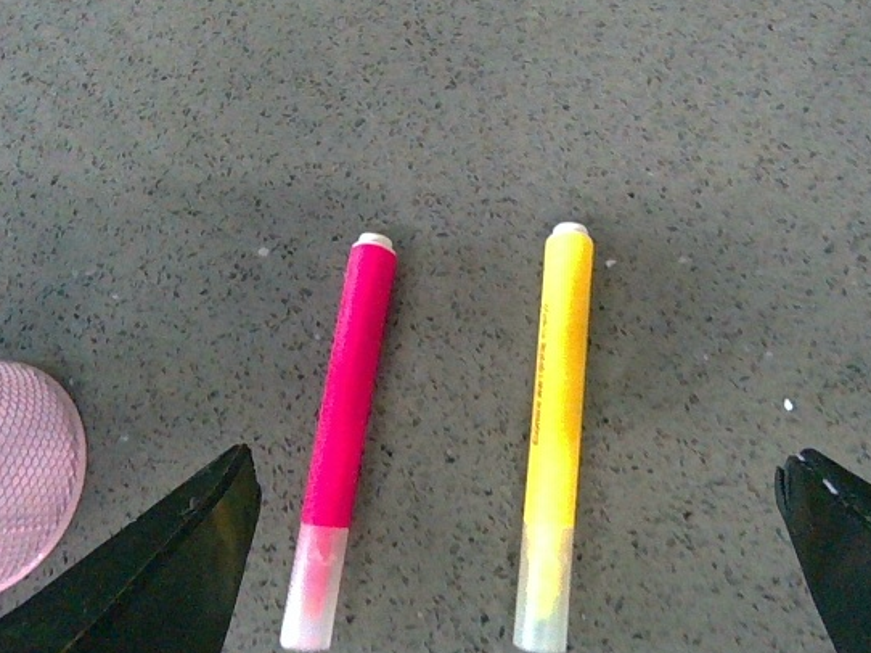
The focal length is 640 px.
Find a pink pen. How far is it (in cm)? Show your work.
Location: (335, 467)
Opposite edges: (303, 649), (375, 234)
Span in the image = √((375 - 303)² + (649 - 234)²) = 421 px
Real span ≈ 13.0 cm
Depth = focal length · real span / span in the image = 640 · 13.0 / 421 = 19.8 cm
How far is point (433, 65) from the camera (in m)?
0.247
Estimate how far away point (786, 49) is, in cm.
23.1
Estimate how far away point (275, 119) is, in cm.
24.8
